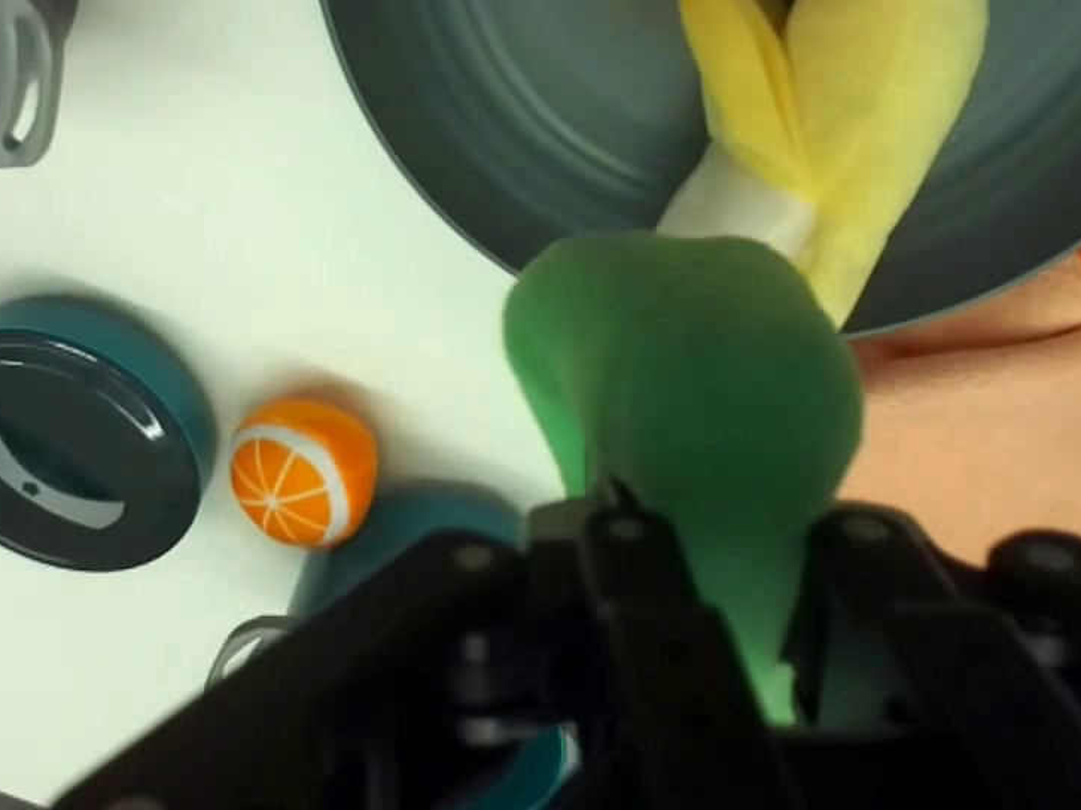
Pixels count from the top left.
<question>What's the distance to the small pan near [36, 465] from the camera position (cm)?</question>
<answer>It's 40.4 centimetres away.</answer>
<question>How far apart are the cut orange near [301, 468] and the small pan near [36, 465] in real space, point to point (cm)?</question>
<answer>Roughly 10.2 centimetres.</answer>
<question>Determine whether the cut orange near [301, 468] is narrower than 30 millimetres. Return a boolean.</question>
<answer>false</answer>
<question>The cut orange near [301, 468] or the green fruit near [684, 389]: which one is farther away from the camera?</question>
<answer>The cut orange is the farther one.</answer>
